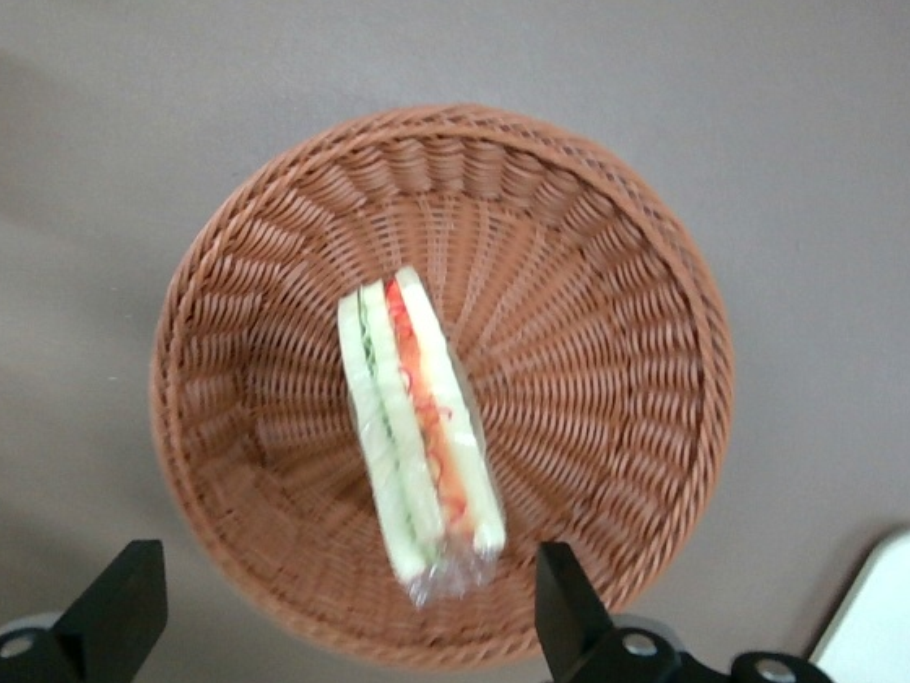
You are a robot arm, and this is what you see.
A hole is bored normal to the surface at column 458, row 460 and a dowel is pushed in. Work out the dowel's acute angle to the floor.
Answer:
48 degrees
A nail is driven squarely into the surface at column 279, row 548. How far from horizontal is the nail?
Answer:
35 degrees
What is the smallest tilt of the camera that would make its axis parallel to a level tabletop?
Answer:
80 degrees
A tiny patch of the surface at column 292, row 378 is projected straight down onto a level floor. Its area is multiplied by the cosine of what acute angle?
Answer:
6 degrees
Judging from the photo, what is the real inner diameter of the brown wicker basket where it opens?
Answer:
10.8 inches
